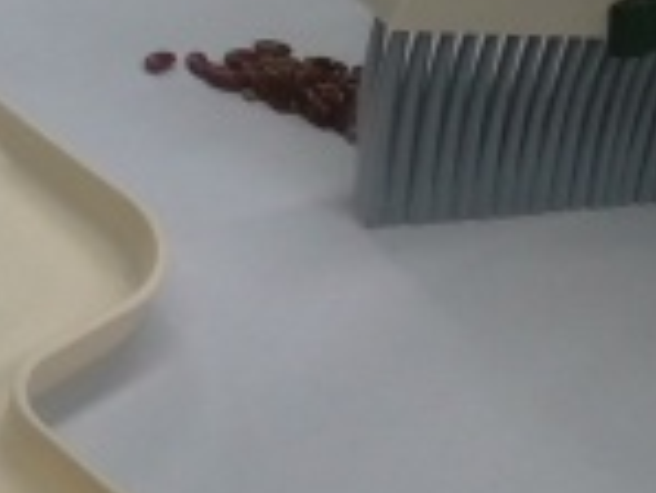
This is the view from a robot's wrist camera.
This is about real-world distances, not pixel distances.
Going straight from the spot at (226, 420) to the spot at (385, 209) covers 4 in.
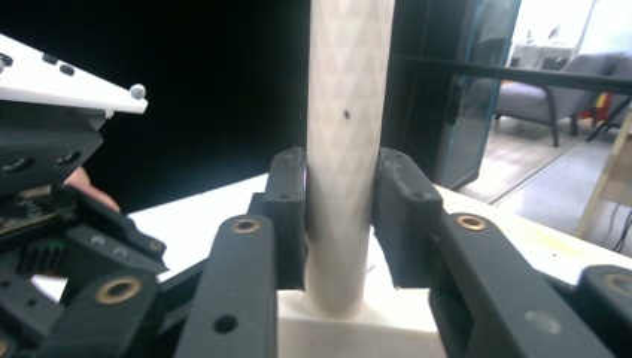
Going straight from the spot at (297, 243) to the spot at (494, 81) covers 77 in.
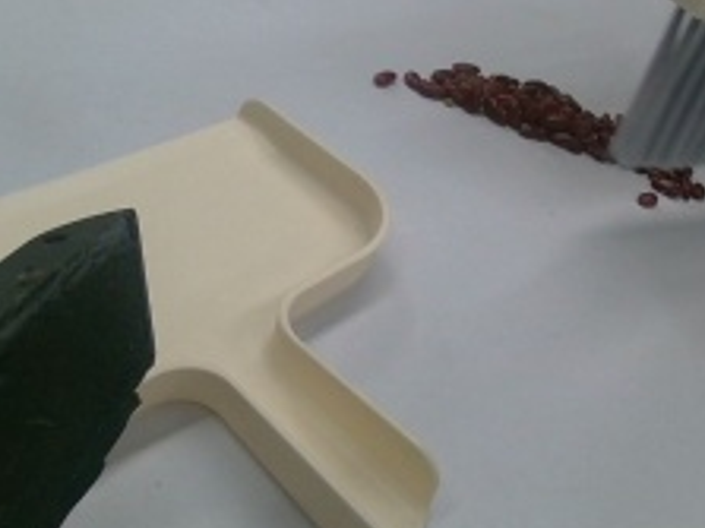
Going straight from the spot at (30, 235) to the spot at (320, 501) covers 5 in.
